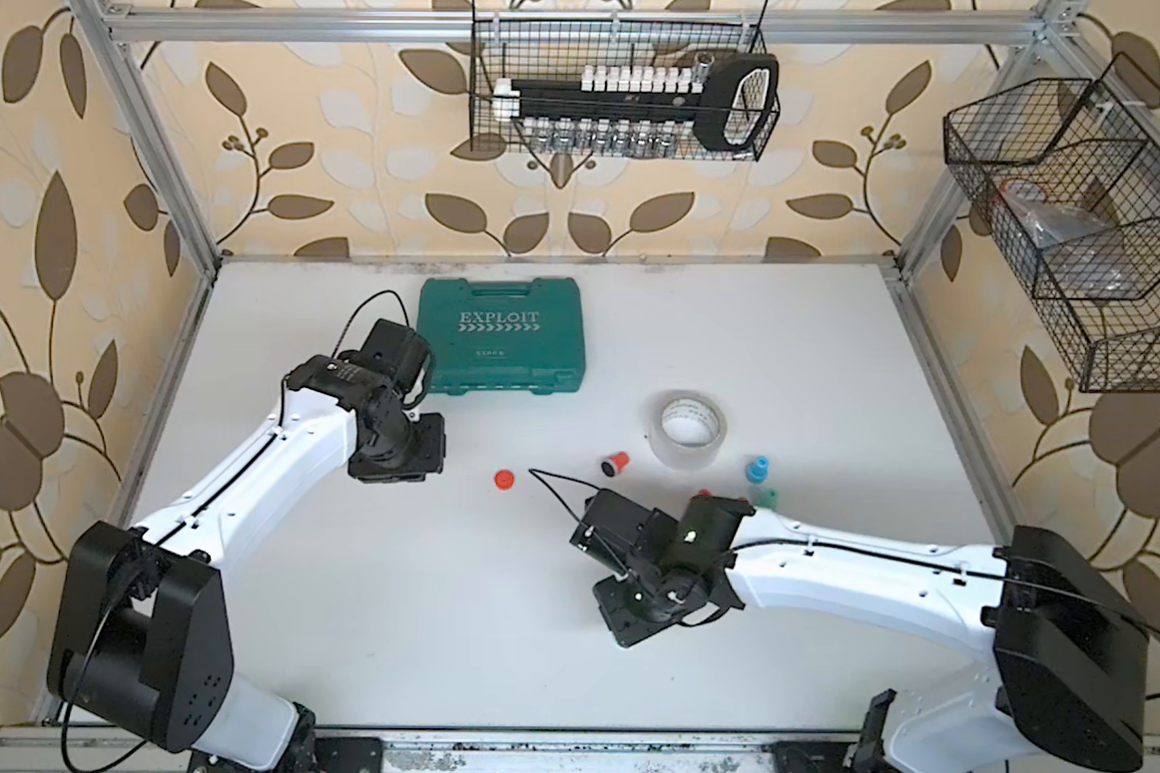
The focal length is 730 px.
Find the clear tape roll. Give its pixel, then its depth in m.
(689, 430), 1.016 m
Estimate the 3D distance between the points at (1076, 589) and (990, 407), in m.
0.729
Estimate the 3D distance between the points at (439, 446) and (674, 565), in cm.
28.4
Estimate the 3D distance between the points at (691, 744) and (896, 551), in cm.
41.5
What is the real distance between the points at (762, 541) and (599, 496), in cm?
15.2
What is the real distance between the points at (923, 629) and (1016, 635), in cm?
6.5
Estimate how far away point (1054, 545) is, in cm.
46.0
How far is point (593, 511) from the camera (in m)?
0.650
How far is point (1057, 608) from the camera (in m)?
0.484
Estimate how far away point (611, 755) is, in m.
0.778
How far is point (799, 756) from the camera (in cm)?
76.4
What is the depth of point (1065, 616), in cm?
47.6
